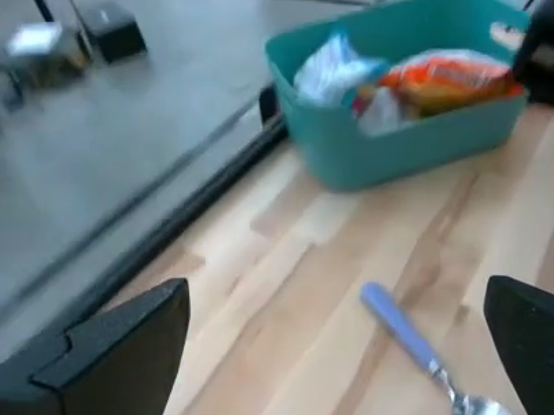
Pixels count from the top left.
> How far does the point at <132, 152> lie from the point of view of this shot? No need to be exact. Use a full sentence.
Relative to the camera, the point at <132, 152> sits at a depth of 7 ft.
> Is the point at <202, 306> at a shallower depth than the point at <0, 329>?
yes
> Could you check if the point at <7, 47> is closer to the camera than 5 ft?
no
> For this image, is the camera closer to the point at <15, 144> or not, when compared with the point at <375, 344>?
no
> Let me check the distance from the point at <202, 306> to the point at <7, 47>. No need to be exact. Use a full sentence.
A string stretched from the point at <202, 306> to the point at <7, 47> would measure 11 ft.
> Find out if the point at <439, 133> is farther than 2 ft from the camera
no
